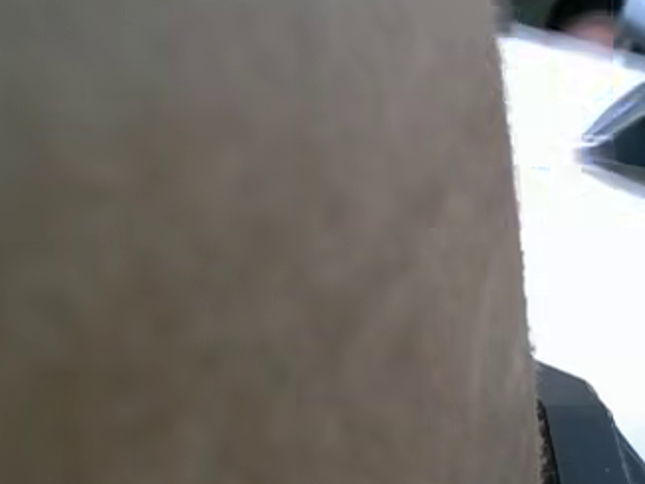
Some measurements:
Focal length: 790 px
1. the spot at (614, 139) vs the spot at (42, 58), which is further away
The spot at (614, 139).
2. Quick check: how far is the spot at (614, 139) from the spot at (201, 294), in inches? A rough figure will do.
Approx. 6 inches.
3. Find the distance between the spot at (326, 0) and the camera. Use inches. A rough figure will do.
Approx. 2 inches.
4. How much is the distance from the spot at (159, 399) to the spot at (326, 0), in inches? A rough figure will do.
Approx. 1 inch.
